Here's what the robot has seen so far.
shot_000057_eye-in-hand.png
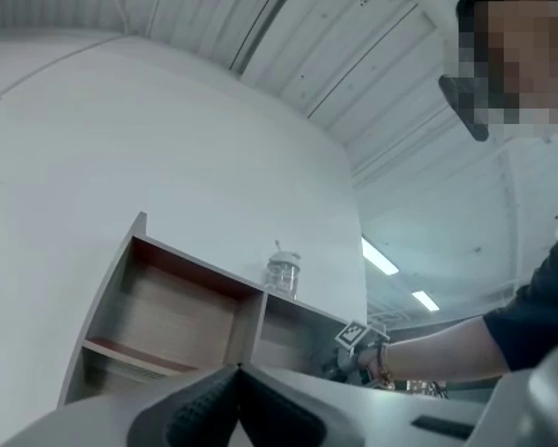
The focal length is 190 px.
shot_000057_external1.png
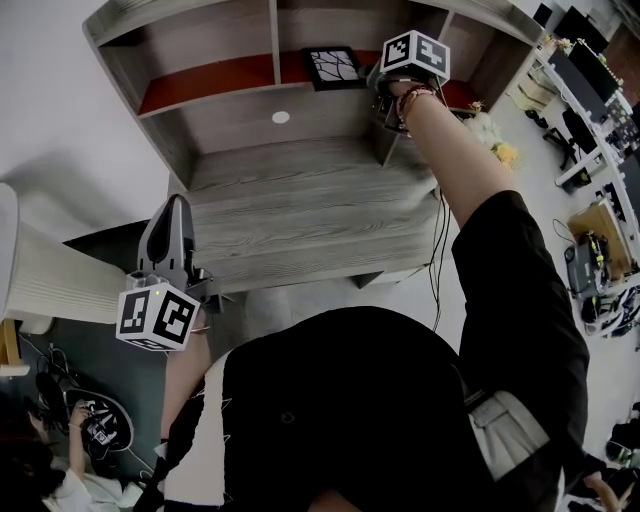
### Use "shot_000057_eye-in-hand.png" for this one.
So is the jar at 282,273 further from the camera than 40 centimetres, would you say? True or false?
True

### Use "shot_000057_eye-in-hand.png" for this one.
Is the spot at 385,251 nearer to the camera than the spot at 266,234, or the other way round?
The spot at 266,234

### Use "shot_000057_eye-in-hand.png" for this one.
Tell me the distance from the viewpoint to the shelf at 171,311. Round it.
38 centimetres

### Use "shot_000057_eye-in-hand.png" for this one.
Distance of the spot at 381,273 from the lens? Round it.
336 centimetres

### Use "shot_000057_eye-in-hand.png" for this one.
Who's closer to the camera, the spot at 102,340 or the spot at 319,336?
The spot at 102,340

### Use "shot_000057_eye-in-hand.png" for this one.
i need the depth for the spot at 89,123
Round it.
48 centimetres

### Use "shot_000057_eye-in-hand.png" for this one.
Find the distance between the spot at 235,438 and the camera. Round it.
30 centimetres

